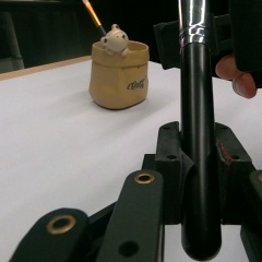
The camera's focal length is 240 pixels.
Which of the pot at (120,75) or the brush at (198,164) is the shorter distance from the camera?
the brush

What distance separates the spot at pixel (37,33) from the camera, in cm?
175.3 centimetres

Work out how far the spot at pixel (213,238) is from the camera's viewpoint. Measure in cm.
6.9 centimetres

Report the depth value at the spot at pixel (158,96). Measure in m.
0.378 metres

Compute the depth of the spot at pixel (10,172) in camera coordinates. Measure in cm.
22.8 centimetres

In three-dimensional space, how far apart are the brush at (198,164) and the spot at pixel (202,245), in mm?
25 millimetres

